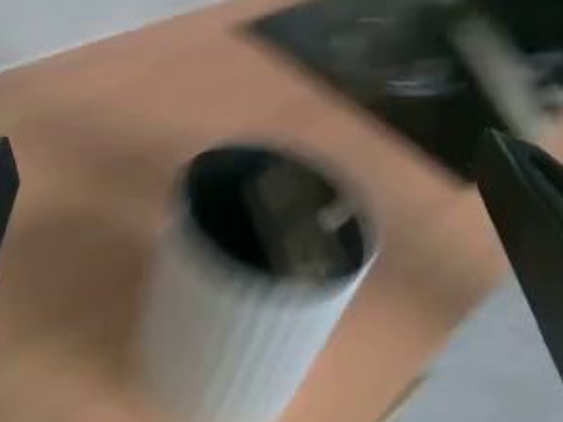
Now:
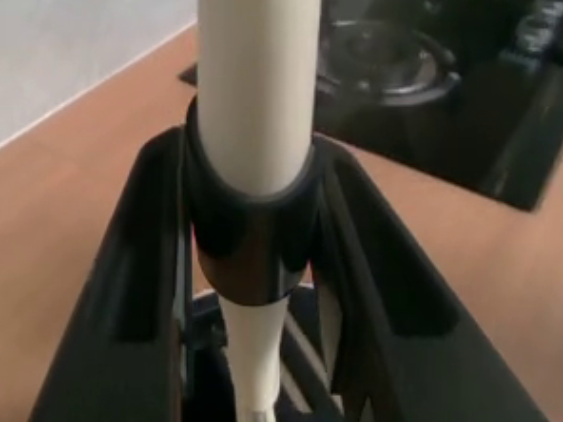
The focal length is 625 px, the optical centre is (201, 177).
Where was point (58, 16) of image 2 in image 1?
out of view
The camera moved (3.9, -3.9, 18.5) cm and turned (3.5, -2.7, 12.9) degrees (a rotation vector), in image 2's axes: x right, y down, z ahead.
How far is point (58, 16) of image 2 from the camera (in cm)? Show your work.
In image 1: out of view, so can't triangulate
Estimated depth ≈ 61.0 cm
